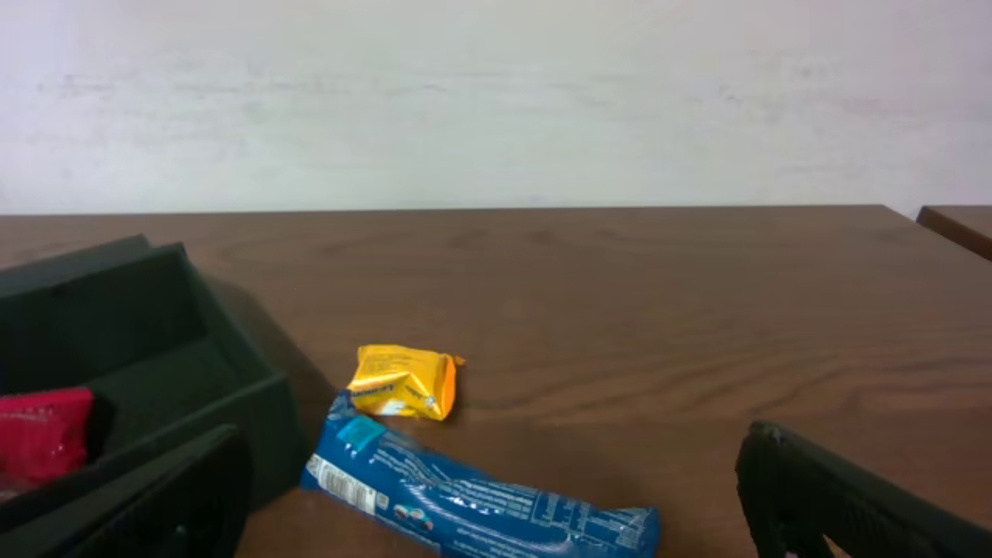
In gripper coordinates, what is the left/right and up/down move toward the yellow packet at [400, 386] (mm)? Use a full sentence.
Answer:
In the tool frame, pointing the fingers straight at the yellow packet at [400, 386] calls for a shift of 57 millimeters left and 118 millimeters down.
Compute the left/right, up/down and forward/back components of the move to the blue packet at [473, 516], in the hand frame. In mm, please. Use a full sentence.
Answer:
Seen from the gripper's frame, the fingertips reach the blue packet at [473, 516] by moving 8 millimeters left, 118 millimeters down and 86 millimeters forward.
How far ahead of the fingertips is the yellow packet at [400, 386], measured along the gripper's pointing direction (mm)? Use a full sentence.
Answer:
The yellow packet at [400, 386] lies ahead of the gripper tips, along the gripper axis, by 180 millimeters.
